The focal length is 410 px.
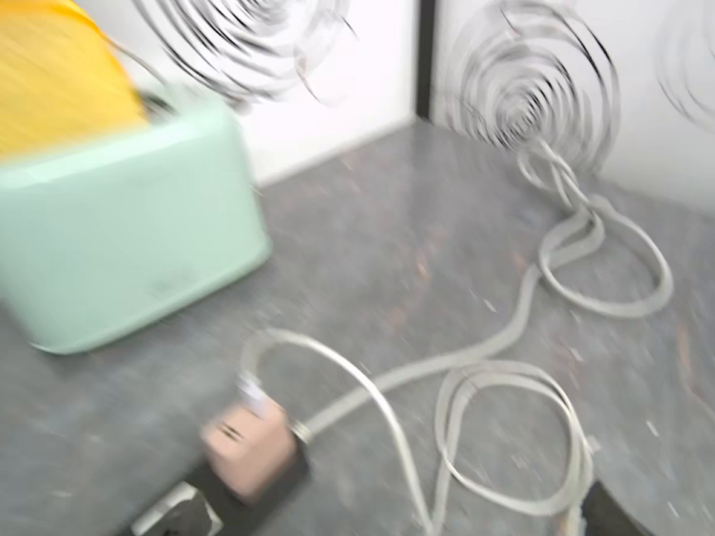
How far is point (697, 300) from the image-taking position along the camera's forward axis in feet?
1.257

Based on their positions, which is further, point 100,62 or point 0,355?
point 0,355

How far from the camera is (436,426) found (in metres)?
0.306

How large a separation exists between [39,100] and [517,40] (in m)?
0.648

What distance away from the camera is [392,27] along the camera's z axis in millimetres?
728

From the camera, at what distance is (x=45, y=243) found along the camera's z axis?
320 millimetres

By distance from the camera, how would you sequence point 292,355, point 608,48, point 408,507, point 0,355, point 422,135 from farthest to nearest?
point 422,135 > point 608,48 > point 0,355 > point 292,355 > point 408,507

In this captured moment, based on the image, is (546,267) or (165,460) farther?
(546,267)

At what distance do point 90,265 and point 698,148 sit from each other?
719mm

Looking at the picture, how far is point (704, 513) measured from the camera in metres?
0.242

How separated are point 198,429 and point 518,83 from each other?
26.85 inches

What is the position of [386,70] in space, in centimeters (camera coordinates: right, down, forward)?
(5.7, -33.6, 75.6)

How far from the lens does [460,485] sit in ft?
0.890

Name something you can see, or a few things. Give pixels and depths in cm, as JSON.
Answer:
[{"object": "adapter", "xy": [251, 454], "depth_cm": 22.7}]

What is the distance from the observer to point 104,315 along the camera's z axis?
368mm

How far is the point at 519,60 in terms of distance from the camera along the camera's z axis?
67.2 centimetres

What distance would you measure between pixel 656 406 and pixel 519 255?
0.661 ft

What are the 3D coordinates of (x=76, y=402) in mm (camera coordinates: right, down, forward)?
(-229, 105, 350)
